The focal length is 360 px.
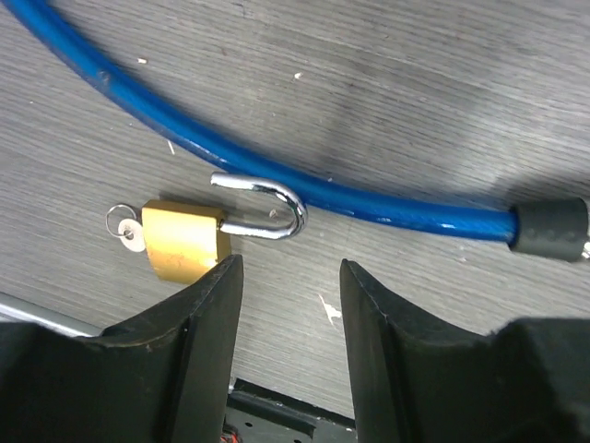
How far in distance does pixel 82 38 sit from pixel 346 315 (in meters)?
0.154

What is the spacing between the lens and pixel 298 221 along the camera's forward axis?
163 mm

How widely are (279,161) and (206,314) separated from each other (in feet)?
0.286

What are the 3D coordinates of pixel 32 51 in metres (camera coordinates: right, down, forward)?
(-0.115, -0.075, 0.157)

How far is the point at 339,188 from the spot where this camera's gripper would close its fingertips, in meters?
0.039

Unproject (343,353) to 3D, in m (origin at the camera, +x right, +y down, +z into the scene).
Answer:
(0.030, 0.080, 0.222)

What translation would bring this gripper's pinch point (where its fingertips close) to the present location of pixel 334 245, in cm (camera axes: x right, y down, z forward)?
(2.1, -0.6, 2.9)

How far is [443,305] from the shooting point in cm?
18.4

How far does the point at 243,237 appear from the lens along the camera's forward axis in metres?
0.189

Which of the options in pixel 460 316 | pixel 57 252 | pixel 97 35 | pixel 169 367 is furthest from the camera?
pixel 57 252

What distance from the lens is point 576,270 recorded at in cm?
15.7

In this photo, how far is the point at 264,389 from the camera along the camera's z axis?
26.4cm

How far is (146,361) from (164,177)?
138mm

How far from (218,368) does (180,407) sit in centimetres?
3.5

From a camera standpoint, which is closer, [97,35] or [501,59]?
[501,59]

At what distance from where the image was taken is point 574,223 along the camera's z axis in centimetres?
13.1

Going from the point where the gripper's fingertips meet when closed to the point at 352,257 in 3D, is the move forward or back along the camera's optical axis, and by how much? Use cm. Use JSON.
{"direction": "forward", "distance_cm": 3.1}

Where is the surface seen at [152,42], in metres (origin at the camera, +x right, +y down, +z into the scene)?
(-0.057, -0.072, 0.143)

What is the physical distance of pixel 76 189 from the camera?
0.196m

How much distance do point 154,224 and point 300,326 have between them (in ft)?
0.338

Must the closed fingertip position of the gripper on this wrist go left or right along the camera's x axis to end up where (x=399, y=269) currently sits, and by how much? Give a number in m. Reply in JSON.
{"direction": "right", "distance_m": 0.053}

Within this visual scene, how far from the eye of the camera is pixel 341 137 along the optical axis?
0.148 meters

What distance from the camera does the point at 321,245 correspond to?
0.180 meters

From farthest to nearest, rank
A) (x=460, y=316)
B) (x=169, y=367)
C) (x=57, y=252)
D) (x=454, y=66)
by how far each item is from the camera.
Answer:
(x=57, y=252), (x=460, y=316), (x=454, y=66), (x=169, y=367)

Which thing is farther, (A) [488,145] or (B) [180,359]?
(A) [488,145]

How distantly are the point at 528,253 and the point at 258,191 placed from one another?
11.2 cm

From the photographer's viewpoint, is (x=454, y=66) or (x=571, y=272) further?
(x=571, y=272)
